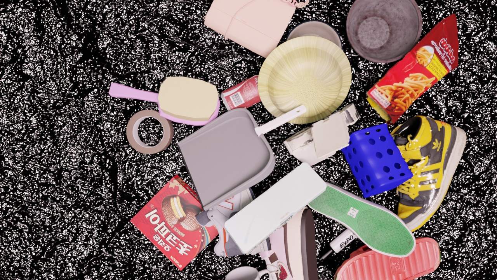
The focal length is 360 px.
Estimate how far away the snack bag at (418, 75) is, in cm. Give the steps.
Edge pixels: (372, 107), (457, 28)
Actual size parallel to the image plane ≈ 23.3 cm
Size in pixels = √((457 - 372)² + (107 - 28)²) = 116 px
Distance = focal length × actual size / size in pixels = 360 × 23.3 / 116 = 72.3 cm
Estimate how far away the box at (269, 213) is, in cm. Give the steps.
Edge pixels: (233, 240), (317, 173)
Actual size parallel to the image plane ≈ 19.8 cm
Size in pixels = √((317 - 233)² + (240 - 173)²) = 107 px
Distance = focal length × actual size / size in pixels = 360 × 19.8 / 107 = 66.6 cm
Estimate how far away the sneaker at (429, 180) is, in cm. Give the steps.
Edge pixels: (448, 124), (409, 229)
Actual size parallel to the image plane ≈ 22.8 cm
Size in pixels = √((448 - 409)² + (229 - 124)²) = 112 px
Distance = focal length × actual size / size in pixels = 360 × 22.8 / 112 = 73.3 cm
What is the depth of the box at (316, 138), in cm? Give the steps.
Edge pixels: (290, 153), (359, 115)
Actual size parallel to the image plane ≈ 14.8 cm
Size in pixels = √((359 - 290)² + (153 - 115)²) = 79 px
Distance = focal length × actual size / size in pixels = 360 × 14.8 / 79 = 67.4 cm
